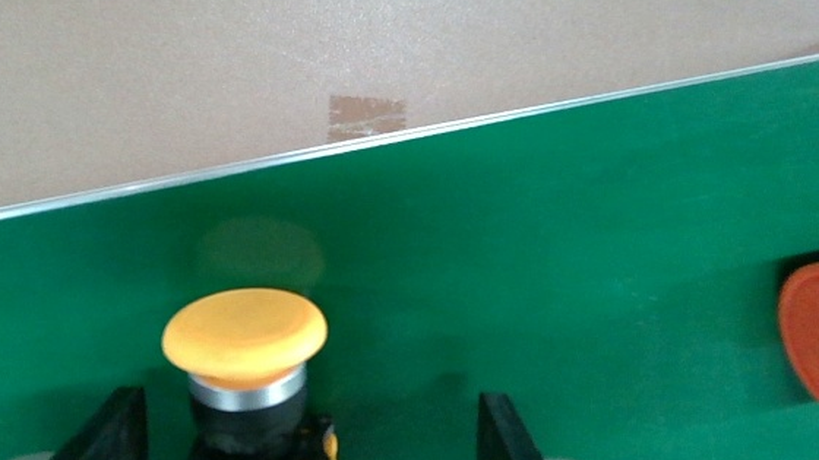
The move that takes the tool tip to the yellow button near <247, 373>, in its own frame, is one centimetre to the left, two centimetres up and three centimetres back.
